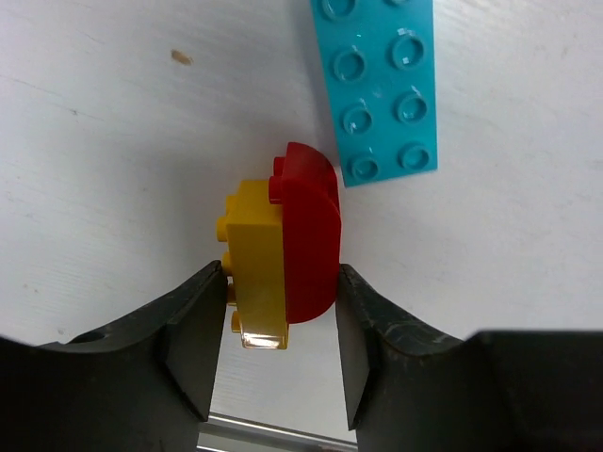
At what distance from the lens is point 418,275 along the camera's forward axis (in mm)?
172

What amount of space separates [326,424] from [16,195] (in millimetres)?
222

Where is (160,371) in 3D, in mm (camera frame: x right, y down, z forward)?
(-27, 29, 75)

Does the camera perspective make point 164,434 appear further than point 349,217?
No

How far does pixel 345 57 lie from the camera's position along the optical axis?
0.103 meters

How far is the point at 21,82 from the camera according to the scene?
0.128m

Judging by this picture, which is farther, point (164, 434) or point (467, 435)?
point (164, 434)

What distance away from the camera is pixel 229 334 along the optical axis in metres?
0.199

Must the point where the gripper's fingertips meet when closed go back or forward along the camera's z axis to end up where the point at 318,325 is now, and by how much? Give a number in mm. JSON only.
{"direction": "forward", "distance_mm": 44}

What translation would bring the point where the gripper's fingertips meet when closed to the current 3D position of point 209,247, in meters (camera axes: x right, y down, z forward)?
(-0.033, -0.009, 0.017)

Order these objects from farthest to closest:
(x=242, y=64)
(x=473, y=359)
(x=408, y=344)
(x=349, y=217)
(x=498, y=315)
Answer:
(x=498, y=315) → (x=349, y=217) → (x=242, y=64) → (x=408, y=344) → (x=473, y=359)

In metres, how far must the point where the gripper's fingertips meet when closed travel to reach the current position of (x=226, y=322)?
0.061

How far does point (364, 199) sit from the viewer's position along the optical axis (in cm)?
15.0

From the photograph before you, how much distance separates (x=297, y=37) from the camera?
11.8 cm

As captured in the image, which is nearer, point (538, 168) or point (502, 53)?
point (502, 53)

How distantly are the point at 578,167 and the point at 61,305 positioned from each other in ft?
0.801

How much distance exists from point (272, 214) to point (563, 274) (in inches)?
5.61

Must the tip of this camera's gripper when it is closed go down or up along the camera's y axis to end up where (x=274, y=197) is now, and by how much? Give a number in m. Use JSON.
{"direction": "up", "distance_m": 0.027}

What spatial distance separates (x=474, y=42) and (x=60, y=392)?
0.139m

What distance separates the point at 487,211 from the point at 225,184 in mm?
108

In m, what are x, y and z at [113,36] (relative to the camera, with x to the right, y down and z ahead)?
(-0.059, -0.063, 0.119)

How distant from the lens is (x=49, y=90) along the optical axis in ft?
0.424

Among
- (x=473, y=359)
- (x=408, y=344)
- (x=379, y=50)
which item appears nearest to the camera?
(x=473, y=359)

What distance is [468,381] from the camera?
0.135 feet

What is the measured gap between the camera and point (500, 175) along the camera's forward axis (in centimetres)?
14.3

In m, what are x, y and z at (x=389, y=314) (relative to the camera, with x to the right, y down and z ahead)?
(0.023, 0.021, 0.090)

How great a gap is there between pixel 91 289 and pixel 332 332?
124 millimetres
